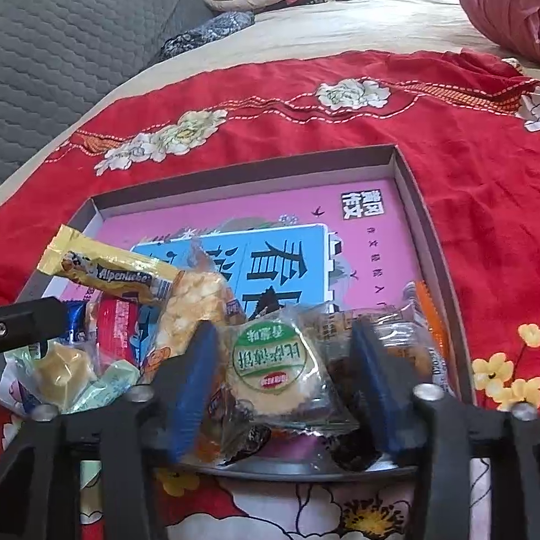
<question>How wide is the green round label, for grasping purposes? (Unit: cm) Format: JSON</question>
<answer>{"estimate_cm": 2.6}</answer>
<question>Please tell me whether the green round label or the grey padded headboard is farther from the camera. Format: JSON</question>
<answer>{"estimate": "grey padded headboard"}</answer>
